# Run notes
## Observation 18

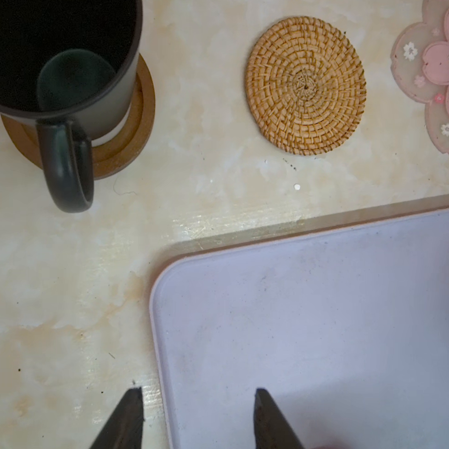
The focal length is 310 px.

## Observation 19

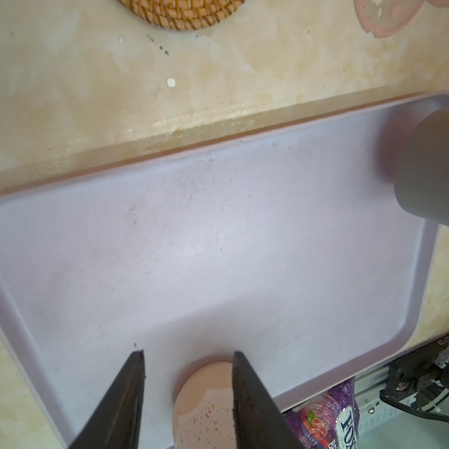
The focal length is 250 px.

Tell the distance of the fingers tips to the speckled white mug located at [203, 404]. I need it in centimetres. About 13.0cm
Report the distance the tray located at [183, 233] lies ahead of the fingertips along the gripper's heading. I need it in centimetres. About 9.8cm
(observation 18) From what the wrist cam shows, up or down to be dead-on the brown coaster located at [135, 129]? Up
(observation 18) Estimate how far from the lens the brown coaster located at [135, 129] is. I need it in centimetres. About 23.2cm
